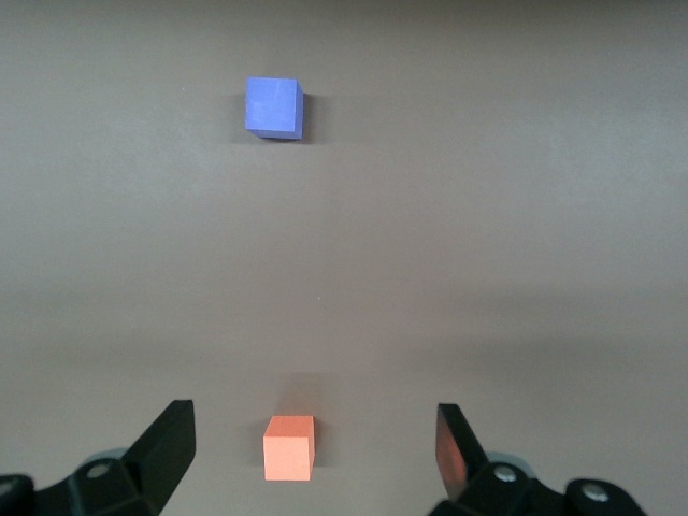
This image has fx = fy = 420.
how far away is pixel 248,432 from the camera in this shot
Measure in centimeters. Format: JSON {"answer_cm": 61}
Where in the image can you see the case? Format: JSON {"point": null}
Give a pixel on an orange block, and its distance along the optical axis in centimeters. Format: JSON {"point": [289, 446], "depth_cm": 54}
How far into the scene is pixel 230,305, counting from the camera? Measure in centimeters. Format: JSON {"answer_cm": 58}
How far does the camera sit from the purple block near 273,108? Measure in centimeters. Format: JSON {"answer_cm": 49}
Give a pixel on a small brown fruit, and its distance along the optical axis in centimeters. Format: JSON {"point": null, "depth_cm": null}
